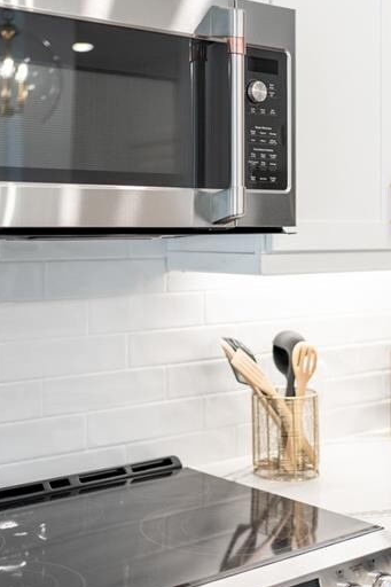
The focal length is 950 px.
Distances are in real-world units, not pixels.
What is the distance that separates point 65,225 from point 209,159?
0.91ft

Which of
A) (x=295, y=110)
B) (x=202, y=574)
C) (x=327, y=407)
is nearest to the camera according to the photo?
(x=202, y=574)

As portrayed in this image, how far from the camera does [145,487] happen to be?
1783mm

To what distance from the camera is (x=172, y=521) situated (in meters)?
1.57

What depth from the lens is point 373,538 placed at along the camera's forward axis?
147 cm

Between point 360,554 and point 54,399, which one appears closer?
point 360,554

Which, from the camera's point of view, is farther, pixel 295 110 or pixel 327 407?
pixel 327 407

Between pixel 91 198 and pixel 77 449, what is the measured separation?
625 millimetres

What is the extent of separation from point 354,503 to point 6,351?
703 mm

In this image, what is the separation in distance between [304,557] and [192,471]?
1.81 ft

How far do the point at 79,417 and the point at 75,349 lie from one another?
0.45ft

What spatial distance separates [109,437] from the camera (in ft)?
6.21

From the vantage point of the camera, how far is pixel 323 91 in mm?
1811

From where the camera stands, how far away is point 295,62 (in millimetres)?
1678

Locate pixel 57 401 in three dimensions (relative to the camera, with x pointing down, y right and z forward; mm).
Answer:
(209, -265, 1822)

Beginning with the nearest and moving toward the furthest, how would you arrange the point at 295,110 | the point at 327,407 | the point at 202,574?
the point at 202,574, the point at 295,110, the point at 327,407

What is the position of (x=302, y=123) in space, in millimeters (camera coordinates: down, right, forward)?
(-318, 199, 1779)

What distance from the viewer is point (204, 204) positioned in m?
1.54

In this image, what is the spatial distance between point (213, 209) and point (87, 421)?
0.56 meters

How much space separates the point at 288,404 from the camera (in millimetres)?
1901

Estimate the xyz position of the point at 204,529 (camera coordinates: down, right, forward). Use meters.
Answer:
(0.38, 0.01, 1.52)

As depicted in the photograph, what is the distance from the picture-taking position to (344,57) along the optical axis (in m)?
1.84

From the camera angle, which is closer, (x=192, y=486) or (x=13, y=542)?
(x=13, y=542)
